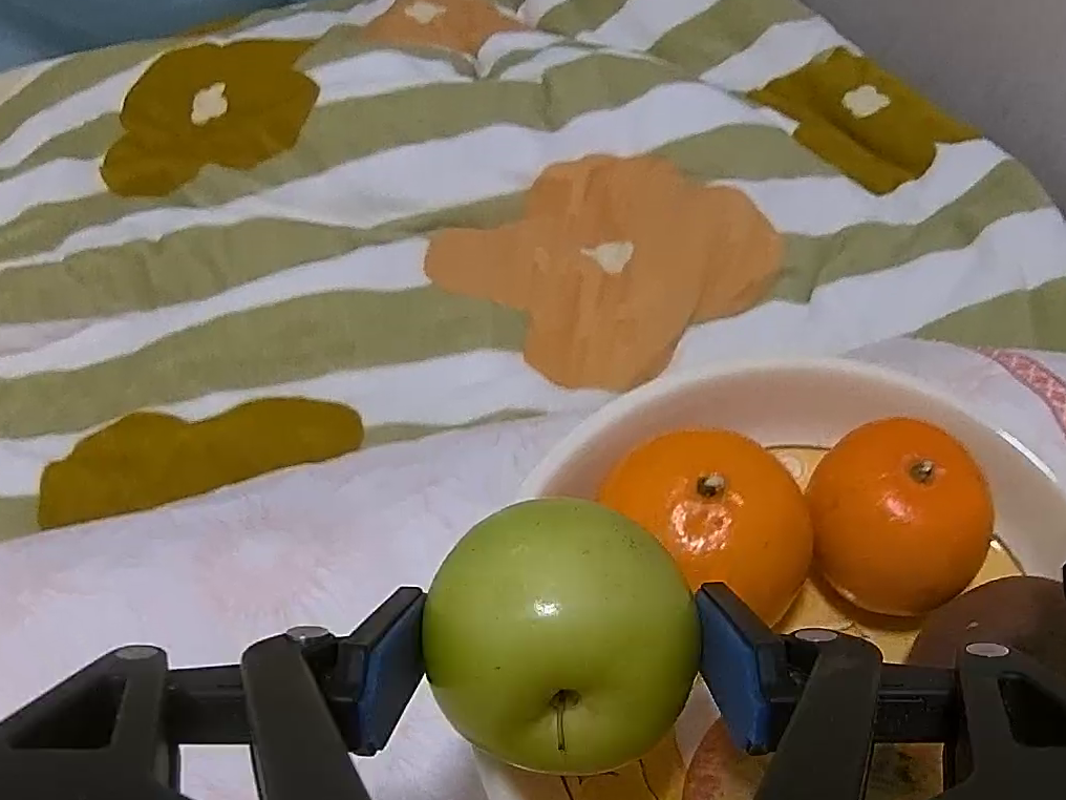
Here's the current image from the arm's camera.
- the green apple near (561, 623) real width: 0.048 m.
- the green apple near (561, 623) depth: 0.123 m.
